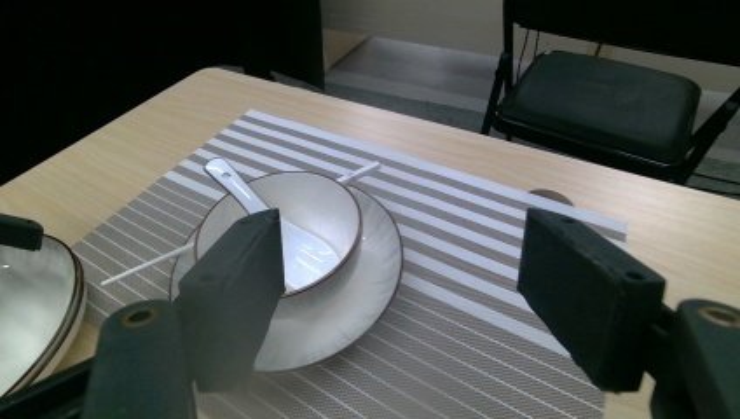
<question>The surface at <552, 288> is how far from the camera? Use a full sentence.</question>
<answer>Looking through the camera, the surface at <552, 288> is about 8.5 cm away.</answer>
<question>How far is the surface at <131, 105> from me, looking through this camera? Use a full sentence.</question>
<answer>The camera sees the surface at <131, 105> at a depth of 143.4 cm.</answer>
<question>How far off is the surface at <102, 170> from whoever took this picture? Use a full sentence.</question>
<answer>The surface at <102, 170> lies at roughly 44.3 cm from the camera.</answer>
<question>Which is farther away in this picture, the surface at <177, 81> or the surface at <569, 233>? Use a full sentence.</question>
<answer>In this photo, of the surface at <177, 81> and the surface at <569, 233>, the more distant one is the surface at <177, 81>.</answer>
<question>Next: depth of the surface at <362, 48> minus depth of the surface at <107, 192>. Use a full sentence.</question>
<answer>The camera's distance to the surface at <362, 48> is greater than its distance to the surface at <107, 192> by 171.2 cm.</answer>
